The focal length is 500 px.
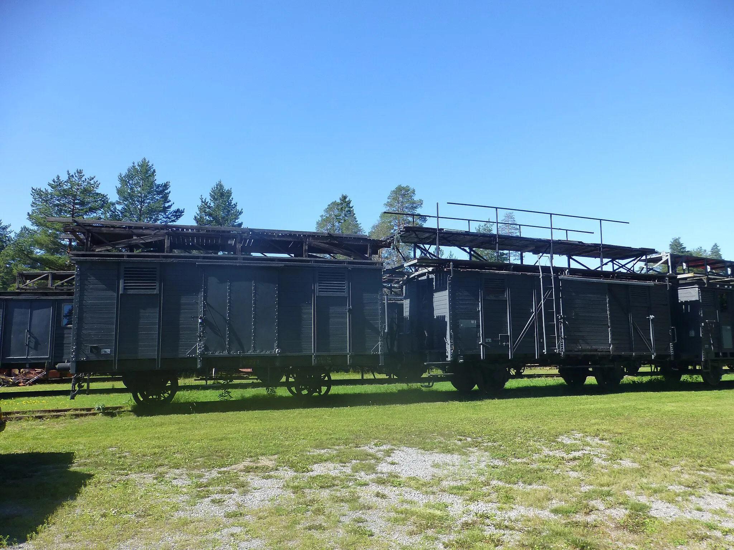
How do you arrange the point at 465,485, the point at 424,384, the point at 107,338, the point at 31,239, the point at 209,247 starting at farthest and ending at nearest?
the point at 31,239
the point at 424,384
the point at 209,247
the point at 107,338
the point at 465,485

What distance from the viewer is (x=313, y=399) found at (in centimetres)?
1548

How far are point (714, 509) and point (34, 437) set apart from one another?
37.7ft

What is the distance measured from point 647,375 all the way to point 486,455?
62.3 ft

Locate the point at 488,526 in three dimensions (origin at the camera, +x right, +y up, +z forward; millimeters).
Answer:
(1261, -2612, 5219)

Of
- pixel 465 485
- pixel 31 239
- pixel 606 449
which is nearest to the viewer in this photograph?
pixel 465 485

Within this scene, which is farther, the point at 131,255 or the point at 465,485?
the point at 131,255

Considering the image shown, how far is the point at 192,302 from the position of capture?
14172 millimetres

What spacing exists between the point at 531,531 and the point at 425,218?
45.1ft

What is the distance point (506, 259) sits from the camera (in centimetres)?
5147

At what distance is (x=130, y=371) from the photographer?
13.8 metres

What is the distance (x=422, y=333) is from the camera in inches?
689

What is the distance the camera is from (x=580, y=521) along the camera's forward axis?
17.6 feet

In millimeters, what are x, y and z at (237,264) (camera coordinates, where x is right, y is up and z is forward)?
(-3753, 317, 14594)

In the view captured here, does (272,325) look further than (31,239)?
No

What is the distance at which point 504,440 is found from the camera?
916 centimetres

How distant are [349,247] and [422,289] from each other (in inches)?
133

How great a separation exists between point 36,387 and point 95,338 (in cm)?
1138

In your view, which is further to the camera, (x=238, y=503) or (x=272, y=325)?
(x=272, y=325)

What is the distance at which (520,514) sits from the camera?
5.53m

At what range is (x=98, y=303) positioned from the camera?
13.6 metres

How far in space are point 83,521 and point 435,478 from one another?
13.8 ft

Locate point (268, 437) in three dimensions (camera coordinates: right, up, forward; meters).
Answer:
(-1.88, -3.09, 9.59)
